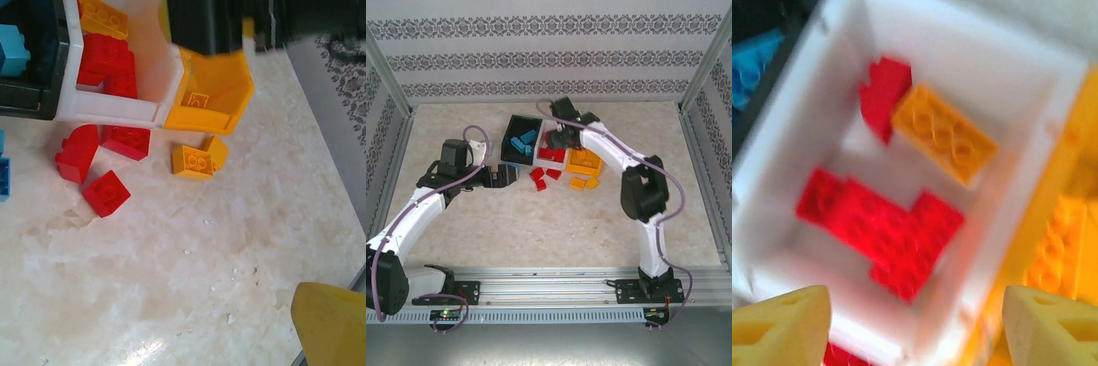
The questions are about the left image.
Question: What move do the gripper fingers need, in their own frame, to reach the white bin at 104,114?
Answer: left: 37 millimetres, up: 7 millimetres and forward: 217 millimetres

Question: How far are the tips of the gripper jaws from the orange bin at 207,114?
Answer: 304 millimetres

